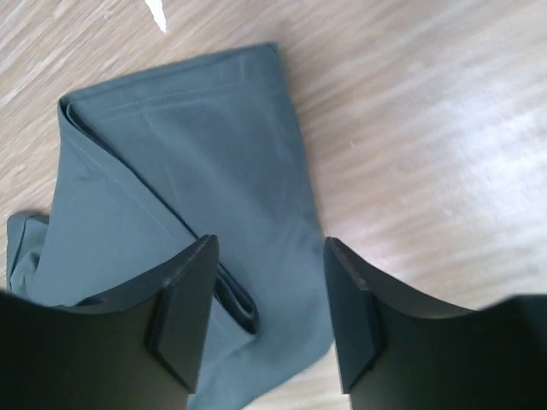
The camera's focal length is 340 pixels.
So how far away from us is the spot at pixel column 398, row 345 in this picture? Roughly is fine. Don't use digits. Six centimetres.
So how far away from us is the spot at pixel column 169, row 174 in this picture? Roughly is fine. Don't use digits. Twenty-three centimetres.
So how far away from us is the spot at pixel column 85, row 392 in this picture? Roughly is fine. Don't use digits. Six centimetres.
